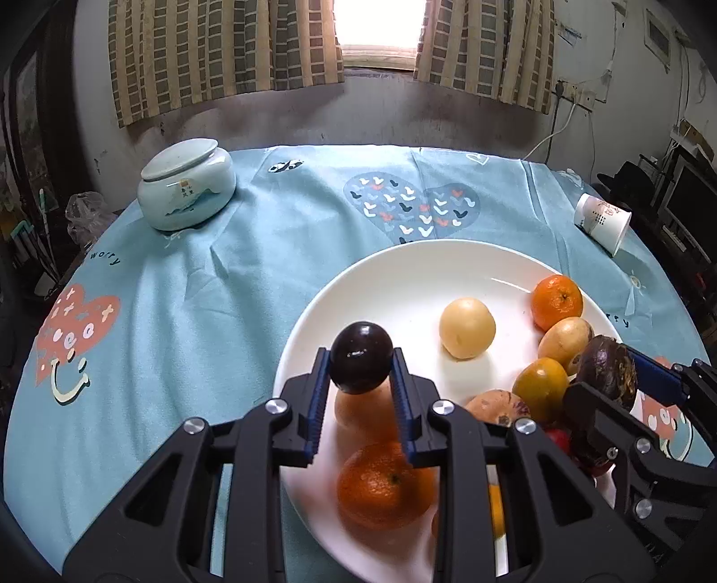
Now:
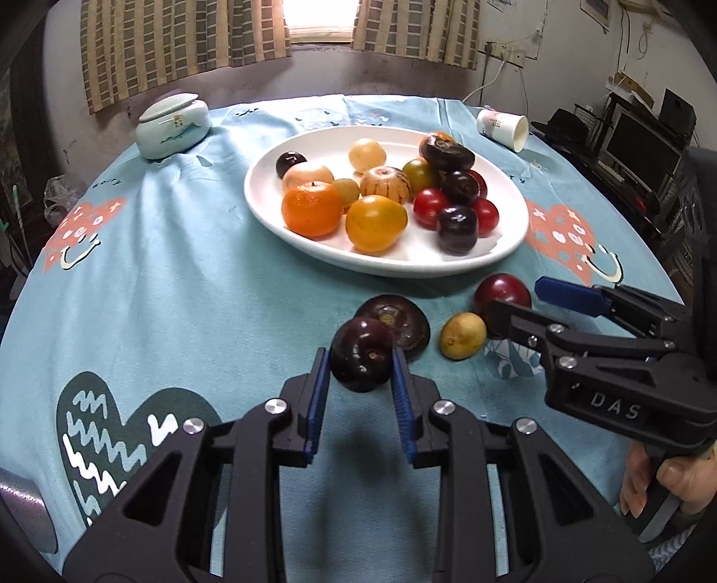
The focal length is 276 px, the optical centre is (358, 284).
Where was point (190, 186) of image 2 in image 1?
[197, 325]
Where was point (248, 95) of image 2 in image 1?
[293, 122]
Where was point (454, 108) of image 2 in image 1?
[541, 179]
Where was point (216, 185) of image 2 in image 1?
[234, 332]
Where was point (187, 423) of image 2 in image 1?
on the gripper
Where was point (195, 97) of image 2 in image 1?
[215, 145]
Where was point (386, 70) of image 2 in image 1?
[451, 106]
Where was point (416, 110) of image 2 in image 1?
[503, 184]
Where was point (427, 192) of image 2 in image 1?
hidden
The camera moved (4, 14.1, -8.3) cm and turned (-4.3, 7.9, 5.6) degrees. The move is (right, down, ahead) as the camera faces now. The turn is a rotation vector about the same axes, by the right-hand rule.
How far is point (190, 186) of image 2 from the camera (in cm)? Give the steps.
Same point in image 1: (197, 325)
Lens distortion: too large to triangulate
Estimated depth ≈ 25.5 cm
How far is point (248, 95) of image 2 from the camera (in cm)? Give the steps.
Same point in image 1: (293, 122)
Lens distortion: too large to triangulate
Estimated depth ≈ 80.0 cm
